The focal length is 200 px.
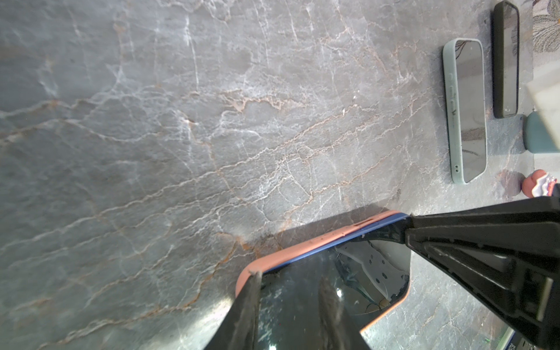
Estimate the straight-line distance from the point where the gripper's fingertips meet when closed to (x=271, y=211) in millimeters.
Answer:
38

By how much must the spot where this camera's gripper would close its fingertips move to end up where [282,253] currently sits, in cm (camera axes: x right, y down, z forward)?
(-0.2, -0.6, 2.1)

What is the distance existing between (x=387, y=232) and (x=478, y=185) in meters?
0.224

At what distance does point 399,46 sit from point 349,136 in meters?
0.100

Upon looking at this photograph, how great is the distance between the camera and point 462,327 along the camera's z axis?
251 mm

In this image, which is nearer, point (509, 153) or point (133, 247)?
point (133, 247)

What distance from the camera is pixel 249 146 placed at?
10.9cm

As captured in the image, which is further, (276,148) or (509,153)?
(509,153)

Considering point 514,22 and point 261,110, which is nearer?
point 261,110

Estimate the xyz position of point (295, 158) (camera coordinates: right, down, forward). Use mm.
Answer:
(6, -8, 124)

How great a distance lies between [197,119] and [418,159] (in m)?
0.200

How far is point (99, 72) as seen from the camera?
0.258ft

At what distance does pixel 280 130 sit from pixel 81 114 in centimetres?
8.8

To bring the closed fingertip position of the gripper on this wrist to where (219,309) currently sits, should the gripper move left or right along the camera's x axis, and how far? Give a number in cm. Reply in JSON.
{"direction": "left", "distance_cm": 3.5}

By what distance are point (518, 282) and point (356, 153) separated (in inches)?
4.48

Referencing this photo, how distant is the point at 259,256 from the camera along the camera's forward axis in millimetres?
114

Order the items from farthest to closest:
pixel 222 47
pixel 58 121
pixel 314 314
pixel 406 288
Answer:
pixel 406 288 → pixel 314 314 → pixel 222 47 → pixel 58 121

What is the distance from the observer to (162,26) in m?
0.088

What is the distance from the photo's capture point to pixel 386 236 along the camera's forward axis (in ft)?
0.494

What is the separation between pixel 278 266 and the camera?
10.9 centimetres

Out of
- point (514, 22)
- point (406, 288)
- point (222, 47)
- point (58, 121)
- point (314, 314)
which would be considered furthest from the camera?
point (514, 22)

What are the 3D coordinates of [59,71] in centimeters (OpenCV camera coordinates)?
(-8.5, -3.5, 7.3)

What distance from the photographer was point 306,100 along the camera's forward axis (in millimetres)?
127

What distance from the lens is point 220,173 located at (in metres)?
0.102

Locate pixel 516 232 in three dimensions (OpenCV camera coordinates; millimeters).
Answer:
(127, 31, 108)

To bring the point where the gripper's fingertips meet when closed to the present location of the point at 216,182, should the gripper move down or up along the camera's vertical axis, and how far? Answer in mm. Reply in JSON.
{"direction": "up", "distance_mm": 46}
